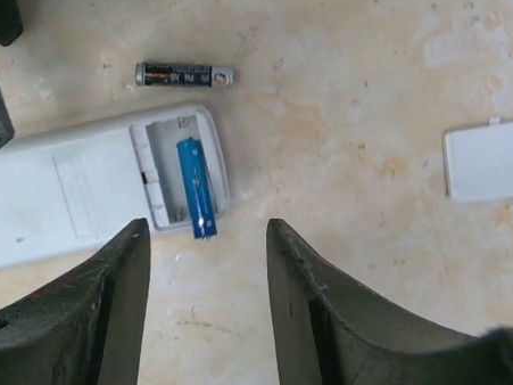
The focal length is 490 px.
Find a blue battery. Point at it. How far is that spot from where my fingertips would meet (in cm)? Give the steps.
Where the fingertips would meet: at (208, 228), depth ≈ 14.9 cm
Blue battery: at (190, 146), depth ≈ 20.9 cm
Ahead = object depth − fingertip depth = 20.9 − 14.9 = 6.0 cm
Right of the fingertips ≈ -0.9 cm
Down from the fingertips ≈ -2.6 cm
Straight-line distance = √(ahead² + right² + down²) = √(6.0² + (-0.9)² + (-2.6)²) = 6.6 cm
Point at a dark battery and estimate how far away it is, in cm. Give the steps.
Position in the image: (156, 74)
Opposite edges: (135, 73), (233, 76)
Apparent span = √((233 − 135)² + (76 − 73)²) = 98 px
Real span ≈ 4.1 cm
Distance = focal length × real span ÷ apparent span = 490 × 4.1 ÷ 98 = 20.5 cm
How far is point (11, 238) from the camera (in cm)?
21.4
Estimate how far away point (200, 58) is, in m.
0.216
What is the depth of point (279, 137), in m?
0.225
